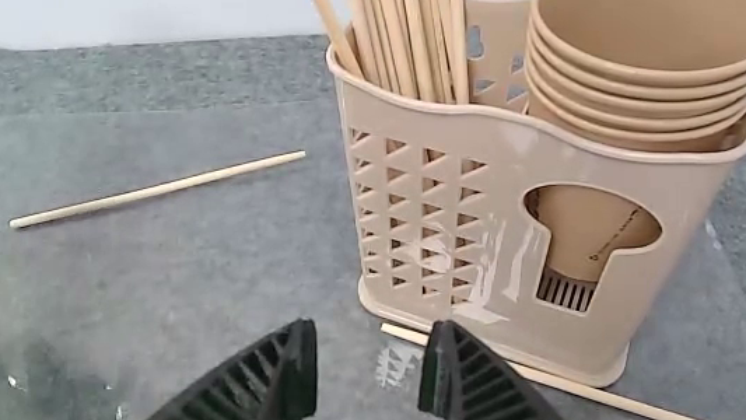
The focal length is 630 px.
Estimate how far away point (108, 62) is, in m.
0.505
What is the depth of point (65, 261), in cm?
38.1
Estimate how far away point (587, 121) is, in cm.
20.0
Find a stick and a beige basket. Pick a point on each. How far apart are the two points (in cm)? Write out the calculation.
Stick: at (245, 168), depth ≈ 41.9 cm
Beige basket: at (454, 245), depth ≈ 27.4 cm
Gap across the image ≈ 12.8 cm
Depth gap = 41.9 - 27.4 = 14.5 cm
Straight-line distance = √(gap across the image² + depth gap²) = √(12.8² + 14.5²) = 19.3 cm
